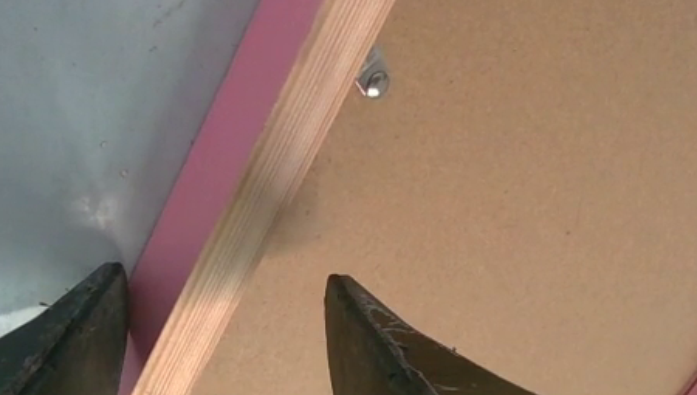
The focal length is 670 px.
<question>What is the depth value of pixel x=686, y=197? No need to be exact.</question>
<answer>It's roughly 28cm from the lens.</answer>
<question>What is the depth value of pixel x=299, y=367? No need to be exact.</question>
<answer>It's roughly 19cm from the lens.</answer>
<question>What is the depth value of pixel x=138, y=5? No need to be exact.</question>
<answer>It's roughly 12cm from the lens.</answer>
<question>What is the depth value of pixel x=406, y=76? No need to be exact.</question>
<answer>It's roughly 16cm from the lens.</answer>
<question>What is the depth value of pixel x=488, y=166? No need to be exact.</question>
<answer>It's roughly 20cm from the lens.</answer>
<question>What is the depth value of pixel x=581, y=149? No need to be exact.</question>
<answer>It's roughly 22cm from the lens.</answer>
